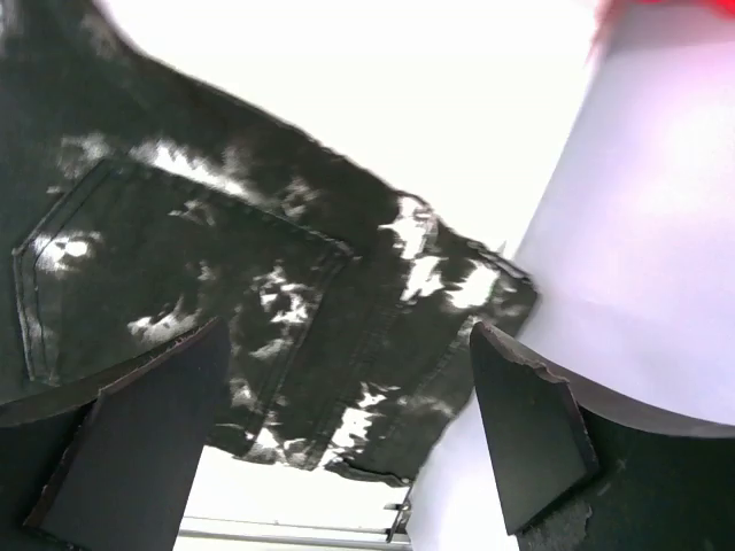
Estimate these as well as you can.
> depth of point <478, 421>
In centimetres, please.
I'd estimate 35.0 centimetres.
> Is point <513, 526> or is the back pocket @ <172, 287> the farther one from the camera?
The back pocket @ <172, 287> is farther.
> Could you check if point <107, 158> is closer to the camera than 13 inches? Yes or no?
yes
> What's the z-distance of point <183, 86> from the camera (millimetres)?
The depth is 230 millimetres.
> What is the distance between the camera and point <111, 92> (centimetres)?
Somewhere near 21.6 centimetres.
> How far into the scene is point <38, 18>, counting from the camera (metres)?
It's 0.203 metres away.
